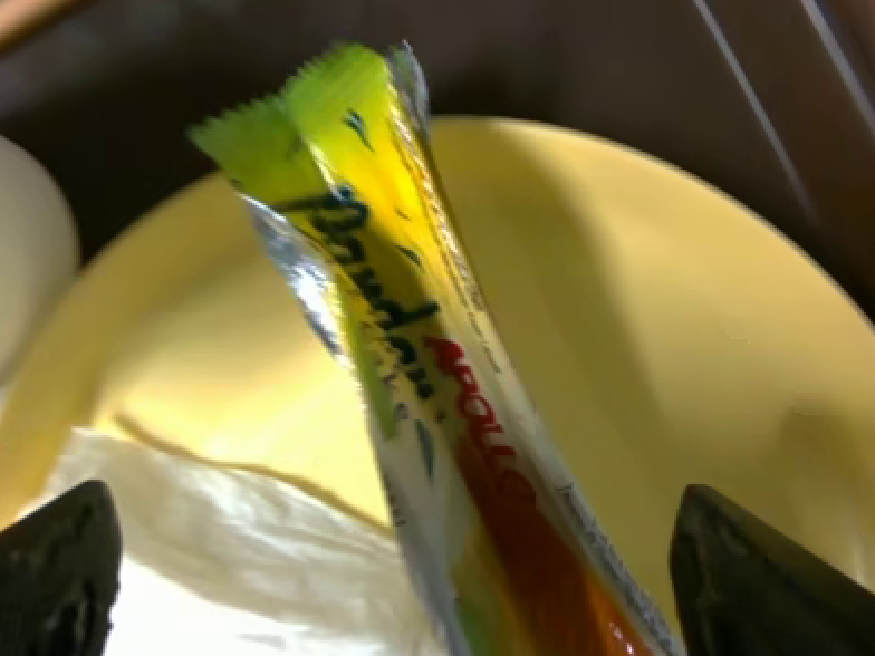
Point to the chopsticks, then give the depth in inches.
no chopsticks visible
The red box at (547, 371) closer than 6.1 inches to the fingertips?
not in the image
Give the pixel coordinates of the crumpled white napkin.
(226, 541)
Where in the image can you see a green-and-yellow snack wrapper?
(427, 398)
